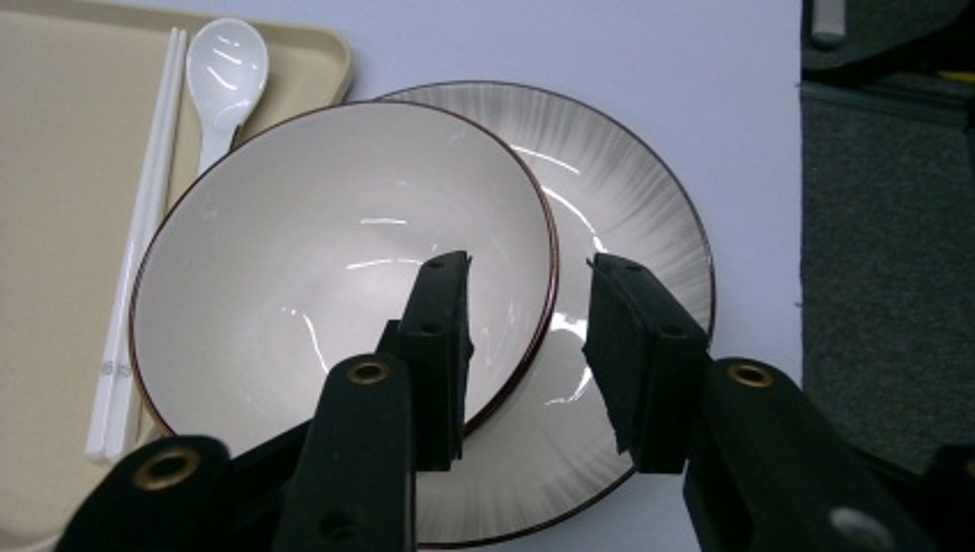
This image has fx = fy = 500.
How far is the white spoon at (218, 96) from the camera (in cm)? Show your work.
Actual size ~ 4.0 cm
Edge pixels: (194, 96), (258, 96)
Size in pixels = 258 - 194 = 64 px
Depth = focal length * actual size / size in pixels = 500 * 4.0 / 64 = 31.2 cm
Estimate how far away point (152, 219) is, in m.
0.274
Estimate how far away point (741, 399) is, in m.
0.068
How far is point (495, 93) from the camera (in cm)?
29.1
